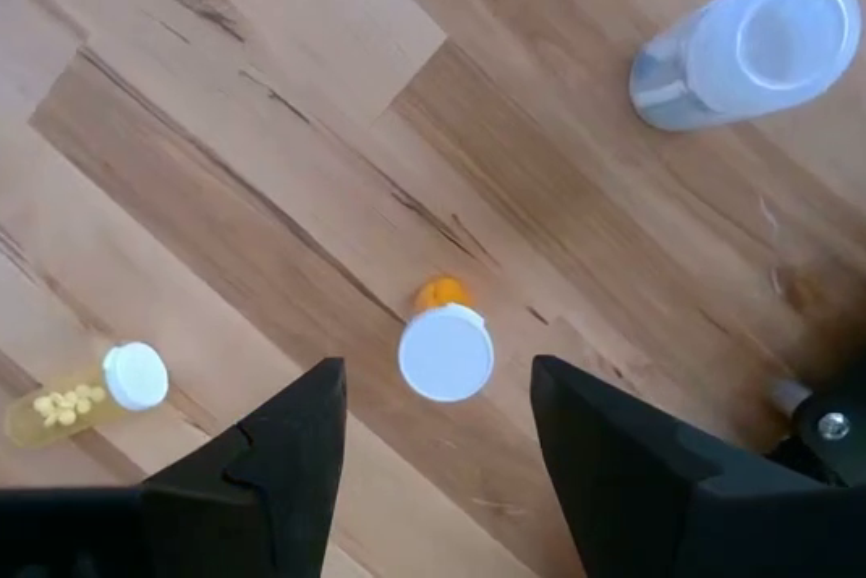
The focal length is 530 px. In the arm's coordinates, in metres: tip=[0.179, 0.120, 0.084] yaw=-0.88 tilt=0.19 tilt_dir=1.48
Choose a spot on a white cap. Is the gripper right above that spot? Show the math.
White cap: at (445, 352)
Spot straight below the gripper: (453, 326)
Offset right in the picture: about -0.002 m
Offset up in the picture: about -0.007 m
Picture right, in the arm's axes = (cos(yaw), sin(yaw)) = (cos(-0.88), sin(-0.88)) = (0.637, -0.771)
Picture up, in the arm's axes = (-sin(yaw), cos(yaw)) = (0.771, 0.637)
Move = offset right * picture right + offset up * picture up = -0.002 * (0.637, -0.771) + (-0.007) * (0.771, 0.637) = (-0.007, -0.003) m
New position = tip + move = (0.179, 0.120) + (-0.007, -0.003) = (0.172, 0.117) m
Length of the move = sqrt((-0.007)^2 + (-0.003)^2) = 0.008 m
Lined up (within 0.02 m)? 0.008 < 0.02, so yes
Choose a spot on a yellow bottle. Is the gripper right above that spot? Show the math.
Yellow bottle: at (88, 397)
Spot straight below the gripper: (453, 326)
Offset right in the picture: about -0.157 m
Offset up in the picture: about -0.055 m
Picture right, in the arm's axes = (cos(yaw), sin(yaw)) = (cos(-0.88), sin(-0.88)) = (0.637, -0.771)
Picture up, in the arm's axes = (-sin(yaw), cos(yaw)) = (0.771, 0.637)
Move = offset right * picture right + offset up * picture up = -0.157 * (0.637, -0.771) + (-0.055) * (0.771, 0.637) = (-0.142, 0.086) m
New position = tip + move = (0.179, 0.120) + (-0.142, 0.086) = (0.037, 0.206) m
Length of the move = sqrt((-0.142)^2 + 0.086^2) = 0.166 m
Lined up (within 0.02 m)? 0.166 >= 0.02, so no
